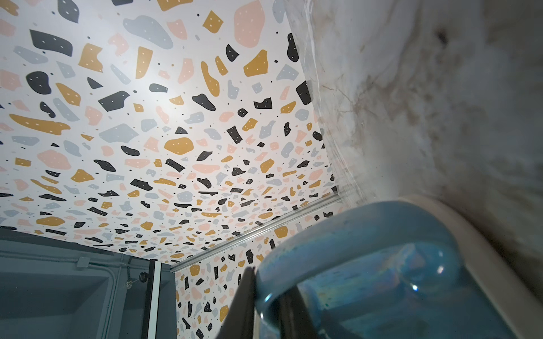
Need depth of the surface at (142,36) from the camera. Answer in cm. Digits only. 29.6
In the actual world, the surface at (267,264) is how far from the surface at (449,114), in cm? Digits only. 9.0
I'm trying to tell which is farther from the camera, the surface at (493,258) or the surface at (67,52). surface at (67,52)
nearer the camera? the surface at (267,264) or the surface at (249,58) surface at (267,264)
